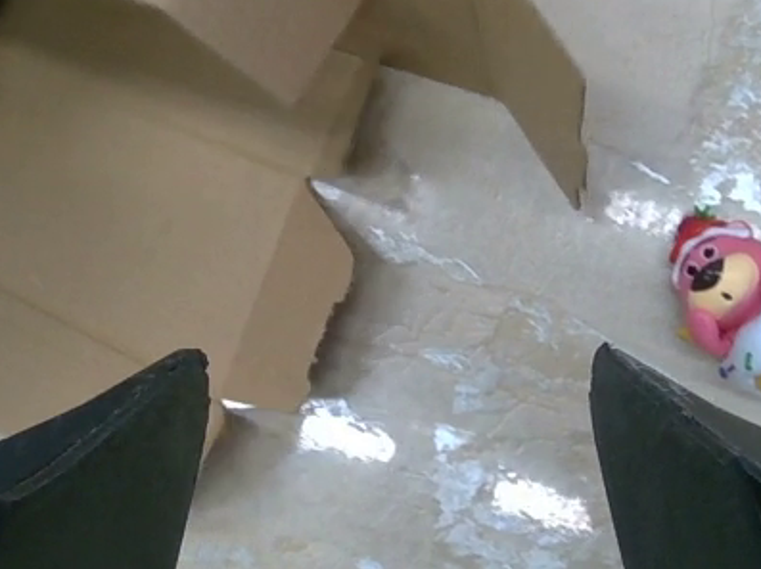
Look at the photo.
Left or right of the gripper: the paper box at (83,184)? To reach the paper box, the hand has to go left.
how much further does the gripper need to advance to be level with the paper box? The fingertips would come level with the paper box after a forward move of 15 cm.
